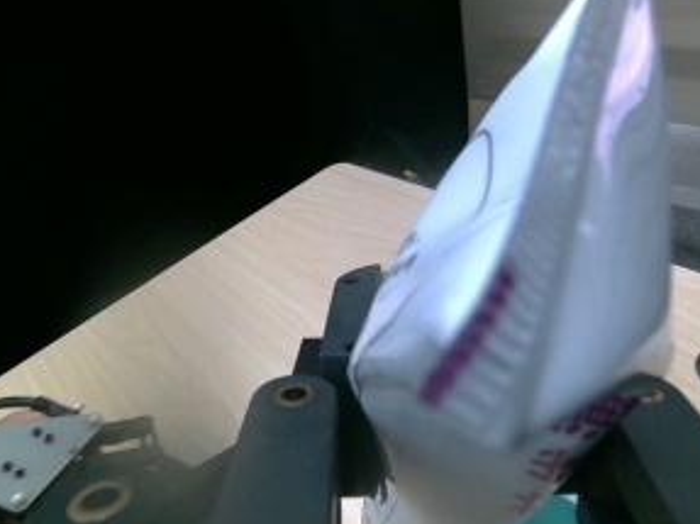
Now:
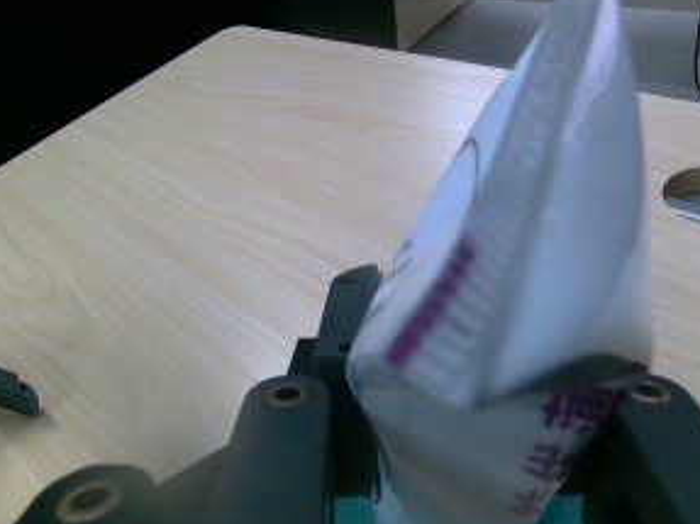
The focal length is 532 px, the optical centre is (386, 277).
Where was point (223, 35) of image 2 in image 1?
[329, 171]
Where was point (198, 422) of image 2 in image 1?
hidden
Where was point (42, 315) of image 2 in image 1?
[198, 416]
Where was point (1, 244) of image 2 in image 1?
[160, 349]
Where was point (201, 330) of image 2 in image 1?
hidden
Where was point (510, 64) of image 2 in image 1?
hidden
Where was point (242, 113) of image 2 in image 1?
[350, 249]
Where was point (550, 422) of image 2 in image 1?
on the gripper
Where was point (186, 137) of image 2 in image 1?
[304, 267]
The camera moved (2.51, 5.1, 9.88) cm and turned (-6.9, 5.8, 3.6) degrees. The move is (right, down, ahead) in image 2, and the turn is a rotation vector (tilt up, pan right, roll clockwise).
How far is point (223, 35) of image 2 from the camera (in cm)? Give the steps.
In image 1: (329, 171)
Lens distortion: small
Without the rotation = (329, 171) rotated by (6.9, -5.8, -3.6) degrees = (262, 106)
Parallax in y = 106 - 35 = 71 px
Pixels from centre = 106 - 277 = -171 px
Depth = (focal length × move down - pixels from centre × move ahead) / parallax = (532 × 5.1 - (-171) × 9.88) / 71 = (2713.2 - (-1689.48)) / 71 = 4402.68 / 71 = 62.0 cm
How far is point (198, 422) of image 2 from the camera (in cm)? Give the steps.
In image 1: hidden, so can't triangulate
Estimated depth ≈ 26.1 cm
